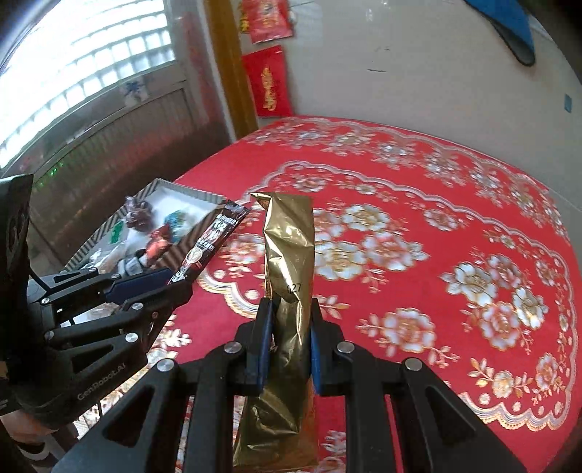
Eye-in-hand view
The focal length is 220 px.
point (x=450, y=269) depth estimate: 197 mm
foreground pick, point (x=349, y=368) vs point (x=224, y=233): point (x=349, y=368)
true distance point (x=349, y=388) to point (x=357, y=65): 659 mm
